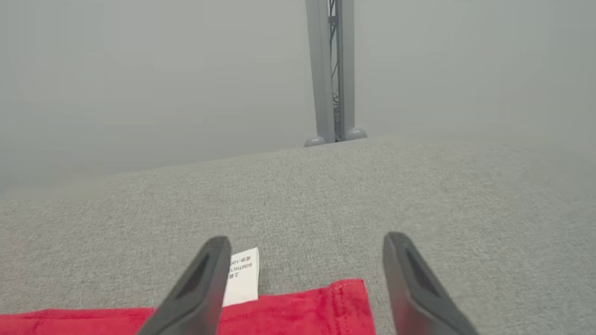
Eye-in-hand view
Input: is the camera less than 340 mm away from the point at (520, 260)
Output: Yes
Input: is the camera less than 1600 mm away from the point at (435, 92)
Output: Yes
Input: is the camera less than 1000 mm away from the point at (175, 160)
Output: Yes
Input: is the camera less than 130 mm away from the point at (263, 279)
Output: No
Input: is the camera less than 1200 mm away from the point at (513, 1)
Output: Yes
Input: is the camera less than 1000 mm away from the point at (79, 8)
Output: Yes
